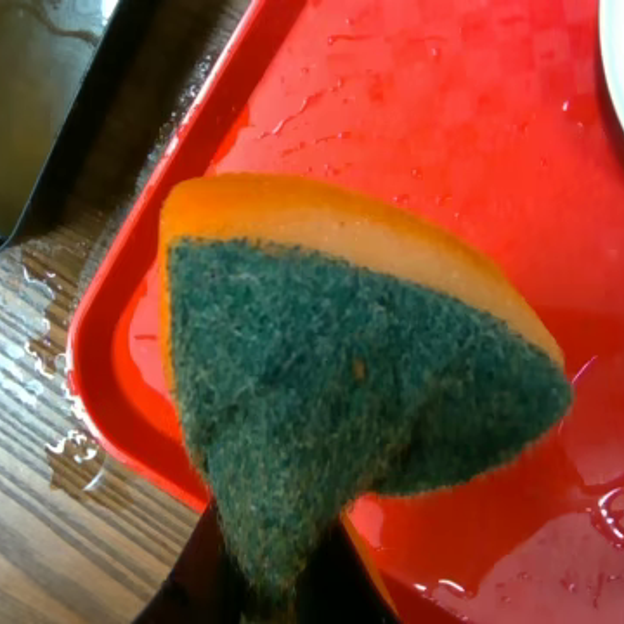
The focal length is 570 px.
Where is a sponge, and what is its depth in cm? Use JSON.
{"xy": [363, 354], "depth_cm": 6.9}
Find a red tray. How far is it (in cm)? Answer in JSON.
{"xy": [423, 101], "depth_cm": 20.9}
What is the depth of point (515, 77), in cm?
20.4
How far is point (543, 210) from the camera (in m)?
0.21
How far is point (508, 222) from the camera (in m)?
0.21
